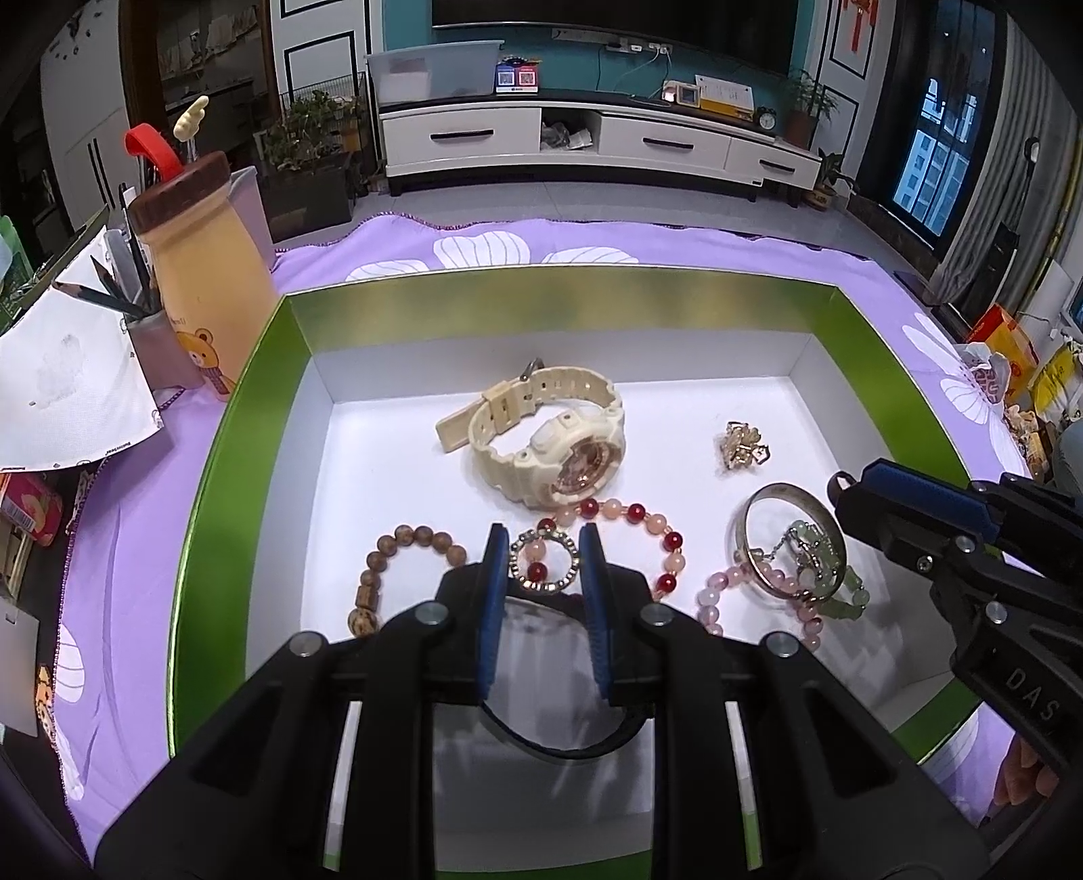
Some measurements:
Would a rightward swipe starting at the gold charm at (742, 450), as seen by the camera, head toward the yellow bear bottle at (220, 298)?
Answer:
No.
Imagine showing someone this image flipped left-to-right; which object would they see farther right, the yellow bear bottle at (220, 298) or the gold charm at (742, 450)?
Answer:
The yellow bear bottle.
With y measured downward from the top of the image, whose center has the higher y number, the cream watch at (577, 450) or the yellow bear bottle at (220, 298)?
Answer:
The cream watch.
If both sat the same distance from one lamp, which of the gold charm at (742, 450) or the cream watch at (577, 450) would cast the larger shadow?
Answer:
The cream watch.
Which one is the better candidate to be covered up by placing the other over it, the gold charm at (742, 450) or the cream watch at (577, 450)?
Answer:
The gold charm.
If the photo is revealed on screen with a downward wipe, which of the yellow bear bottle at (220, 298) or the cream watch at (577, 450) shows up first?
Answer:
The yellow bear bottle.
